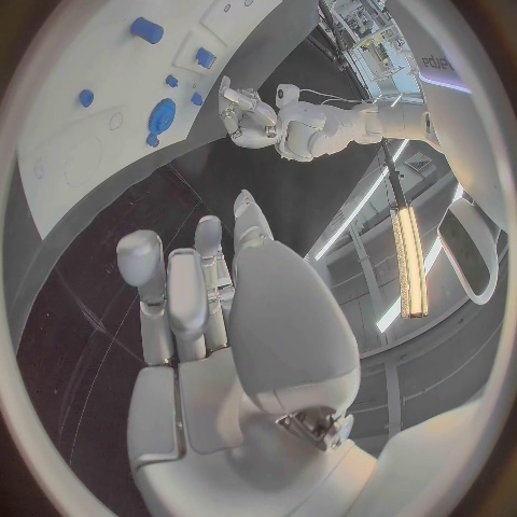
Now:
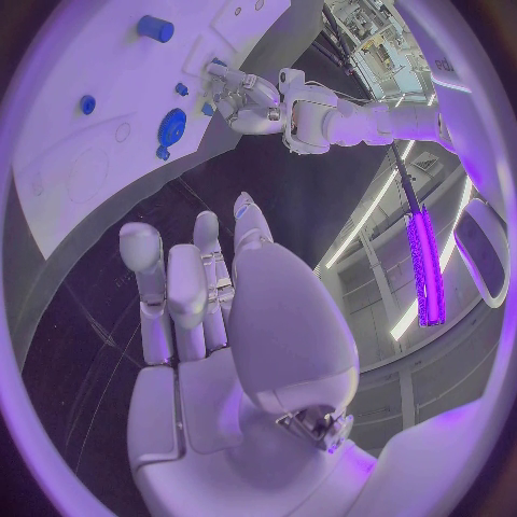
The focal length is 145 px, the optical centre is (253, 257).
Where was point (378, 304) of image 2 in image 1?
[366, 297]
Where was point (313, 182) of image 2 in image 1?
[304, 174]
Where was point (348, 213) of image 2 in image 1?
[337, 206]
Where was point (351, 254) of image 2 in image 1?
[341, 248]
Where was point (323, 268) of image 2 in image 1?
[312, 260]
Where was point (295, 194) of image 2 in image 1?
[285, 184]
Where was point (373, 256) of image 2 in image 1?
[362, 251]
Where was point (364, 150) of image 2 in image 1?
[355, 148]
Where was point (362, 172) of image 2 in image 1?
[353, 167]
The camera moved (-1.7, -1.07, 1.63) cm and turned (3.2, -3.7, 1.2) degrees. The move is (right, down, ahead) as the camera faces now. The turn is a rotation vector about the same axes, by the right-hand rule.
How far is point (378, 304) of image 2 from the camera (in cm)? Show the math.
Same point in image 1: (366, 297)
Lens distortion: too large to triangulate
Estimated depth ~ 208.0 cm
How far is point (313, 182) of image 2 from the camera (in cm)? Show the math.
Same point in image 1: (304, 174)
Lens distortion: too large to triangulate
Estimated depth ~ 109.0 cm
